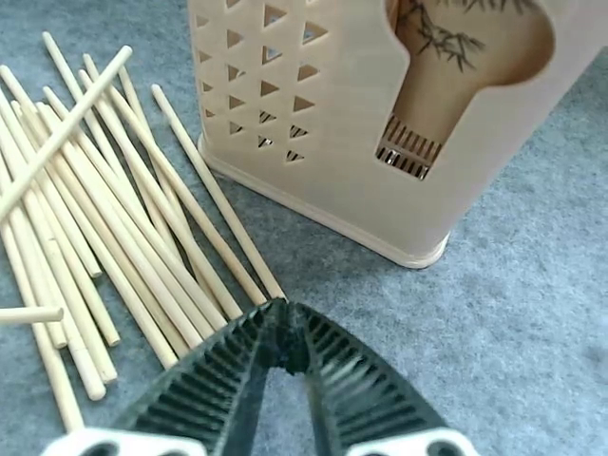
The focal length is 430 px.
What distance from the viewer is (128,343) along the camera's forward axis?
0.570 ft

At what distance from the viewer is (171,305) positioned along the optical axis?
17.6 cm

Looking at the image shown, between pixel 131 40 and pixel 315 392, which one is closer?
pixel 315 392

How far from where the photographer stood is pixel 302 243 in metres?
0.21

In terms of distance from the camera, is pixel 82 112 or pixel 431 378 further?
pixel 82 112

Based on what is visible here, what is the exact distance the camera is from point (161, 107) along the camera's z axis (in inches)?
9.74

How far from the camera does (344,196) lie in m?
0.20

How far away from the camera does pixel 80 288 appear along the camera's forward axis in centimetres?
17.8

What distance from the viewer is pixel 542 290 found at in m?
0.22

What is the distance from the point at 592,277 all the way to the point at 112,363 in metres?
0.24

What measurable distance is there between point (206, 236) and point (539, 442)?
0.17m

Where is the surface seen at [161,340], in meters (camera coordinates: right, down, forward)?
(-0.061, 0.045, 0.171)

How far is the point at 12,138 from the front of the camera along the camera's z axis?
21.2 centimetres

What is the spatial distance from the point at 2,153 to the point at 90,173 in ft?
0.15

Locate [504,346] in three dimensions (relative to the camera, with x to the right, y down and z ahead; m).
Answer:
(0.089, 0.055, 0.201)

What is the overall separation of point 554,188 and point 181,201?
0.22 m

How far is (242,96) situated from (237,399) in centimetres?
13.5

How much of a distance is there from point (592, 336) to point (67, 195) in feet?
0.86

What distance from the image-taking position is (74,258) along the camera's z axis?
184mm

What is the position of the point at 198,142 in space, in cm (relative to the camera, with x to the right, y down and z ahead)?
(-6.4, -4.7, 23.5)

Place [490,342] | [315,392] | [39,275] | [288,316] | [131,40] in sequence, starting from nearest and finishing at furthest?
[315,392] → [288,316] → [39,275] → [490,342] → [131,40]

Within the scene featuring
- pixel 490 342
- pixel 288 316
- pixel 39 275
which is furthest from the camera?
pixel 490 342

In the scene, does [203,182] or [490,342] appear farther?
[203,182]
